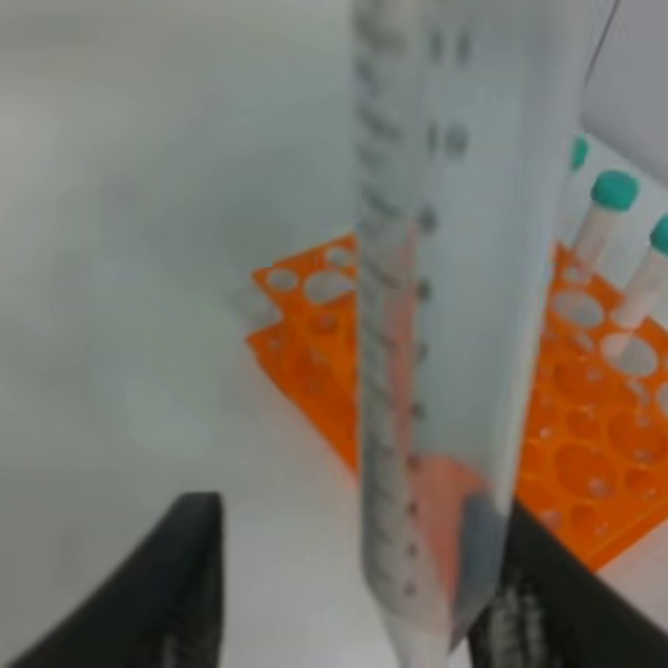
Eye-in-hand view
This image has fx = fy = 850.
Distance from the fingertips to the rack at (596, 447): 31.7 cm.
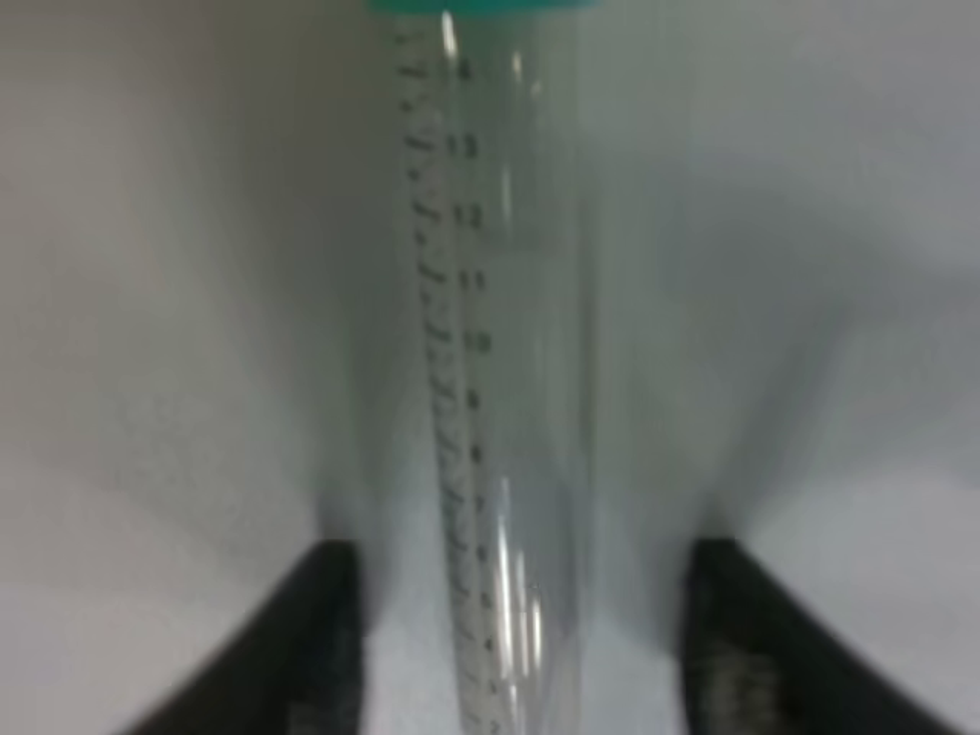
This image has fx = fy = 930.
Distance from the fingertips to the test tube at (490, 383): 3.0 cm.
